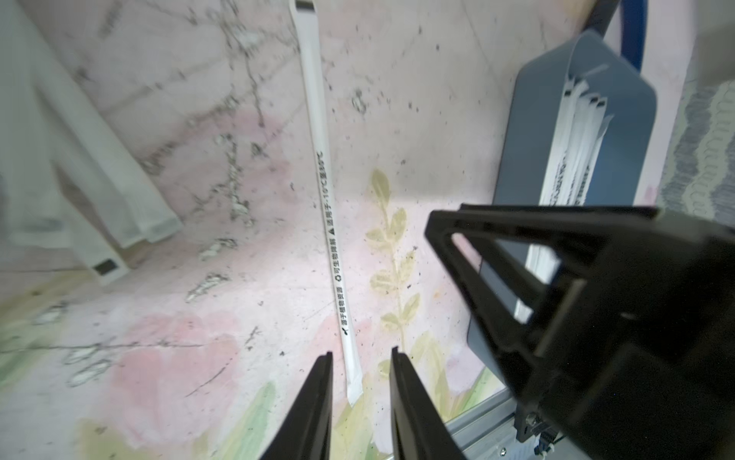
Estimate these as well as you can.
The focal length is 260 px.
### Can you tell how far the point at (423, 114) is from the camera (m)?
0.180 metres.

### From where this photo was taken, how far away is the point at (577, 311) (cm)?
7.9 centimetres.

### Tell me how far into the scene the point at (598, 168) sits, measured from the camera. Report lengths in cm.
29.7 centimetres.

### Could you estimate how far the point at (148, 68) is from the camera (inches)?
4.3 inches.

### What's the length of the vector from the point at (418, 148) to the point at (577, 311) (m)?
0.131 metres.

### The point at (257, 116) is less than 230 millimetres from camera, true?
Yep.

